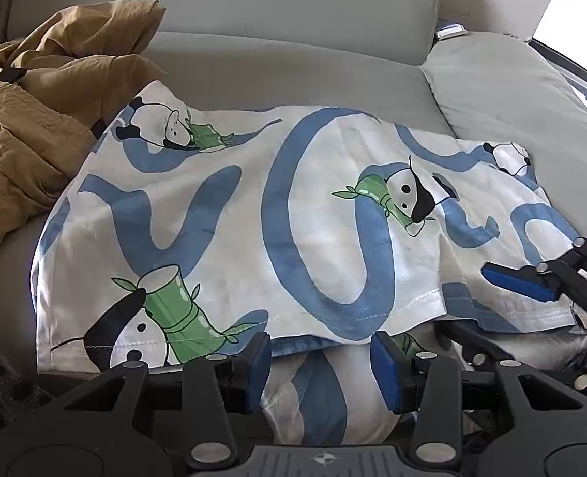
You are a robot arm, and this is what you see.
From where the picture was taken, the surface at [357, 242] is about 24.2 centimeters away.
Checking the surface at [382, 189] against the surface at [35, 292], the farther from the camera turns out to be the surface at [382, 189].
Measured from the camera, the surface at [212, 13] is 60.0 centimeters away.
